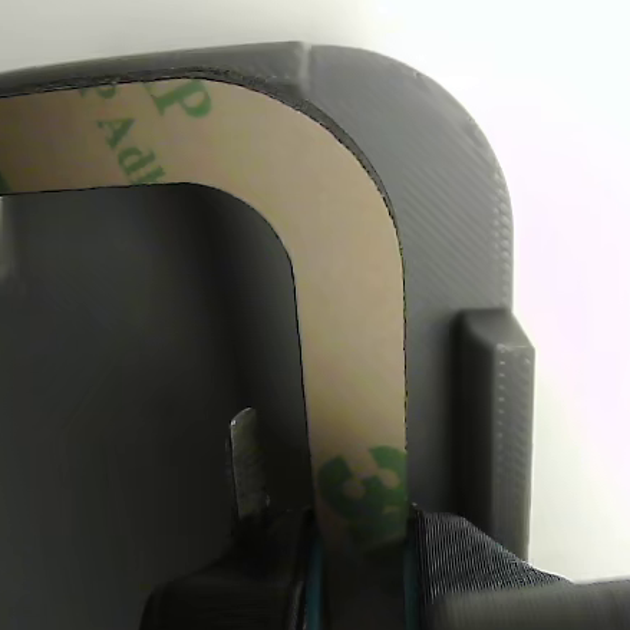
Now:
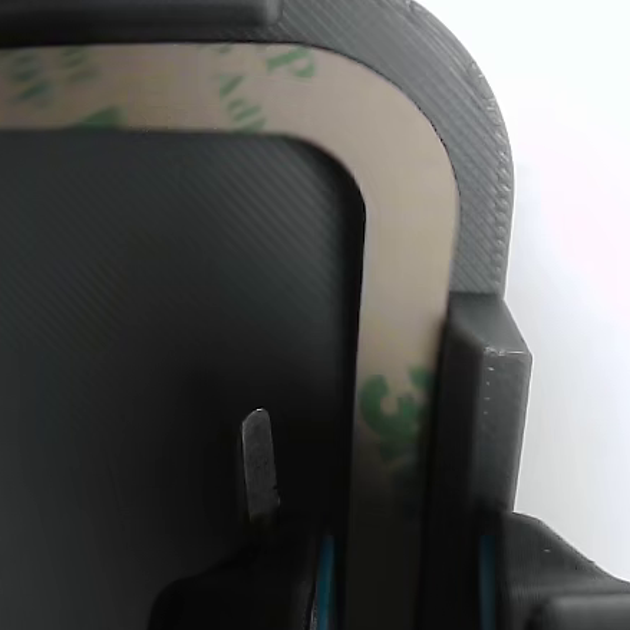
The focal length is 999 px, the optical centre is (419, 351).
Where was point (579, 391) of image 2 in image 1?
[593, 398]
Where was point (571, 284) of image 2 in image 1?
[577, 304]
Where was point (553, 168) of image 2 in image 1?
[551, 205]
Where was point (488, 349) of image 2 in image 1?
[499, 346]
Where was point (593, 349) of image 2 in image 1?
[601, 360]
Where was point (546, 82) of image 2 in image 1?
[537, 130]
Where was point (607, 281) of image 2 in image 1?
[608, 299]
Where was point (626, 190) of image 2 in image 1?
[616, 217]
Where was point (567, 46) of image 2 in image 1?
[553, 97]
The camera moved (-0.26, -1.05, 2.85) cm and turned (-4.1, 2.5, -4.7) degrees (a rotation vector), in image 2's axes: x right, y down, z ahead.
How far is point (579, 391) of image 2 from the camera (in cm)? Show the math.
Match in image 1: (593, 398)
Lens distortion: small
Corrected for the turn = (593, 398) rotated by (4.1, -2.5, 4.7) degrees = (547, 339)
Disparity in y = 339 − 391 = -52 px
Pixels from centre = 339 − 351 = -12 px
Depth = (focal length × move down − pixels from centre × move ahead) ÷ disparity = (999 × (-1.05) − (-12) × 2.85) ÷ (-52) = (-1048.95 − (-34.2)) ÷ (-52) = -1014.75 ÷ (-52) = 19.5 cm
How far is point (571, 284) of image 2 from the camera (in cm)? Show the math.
Match in image 1: (577, 304)
Lens distortion: small
Corrected for the turn = (577, 304) rotated by (4.1, -2.5, 4.7) degrees = (540, 244)
Disparity in y = 244 − 284 = -40 px
Pixels from centre = 244 − 351 = -107 px
Depth = (focal length × move down − pixels from centre × move ahead) ÷ disparity = (999 × (-1.05) − (-107) × 2.85) ÷ (-40) = (-1048.95 − (-304.95)) ÷ (-40) = -744 ÷ (-40) = 18.6 cm
